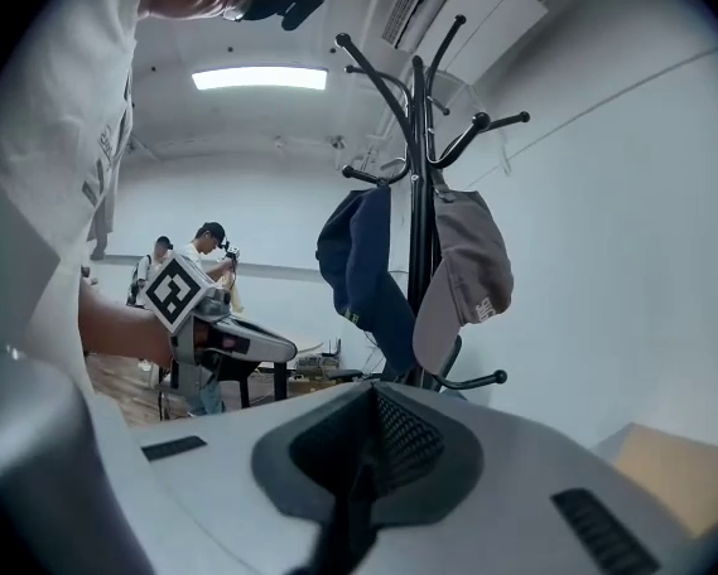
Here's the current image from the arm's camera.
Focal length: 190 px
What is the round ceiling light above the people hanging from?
The light isn't round; it's a long rectangle.

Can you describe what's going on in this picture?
A camera low down looks up at a coat stand with caps hanging from it in a plain room. On the left, someone close by has a device with a black and white square marker at their arm. Further back, other people are standing near a table.

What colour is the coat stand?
The coat stand is black.

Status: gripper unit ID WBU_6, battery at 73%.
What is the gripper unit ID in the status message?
The gripper unit ID is WBU_6.

From where this photo was taken, how far away is pixel (293,254)? Write numbers in words.
two hundred forty-six centimetres

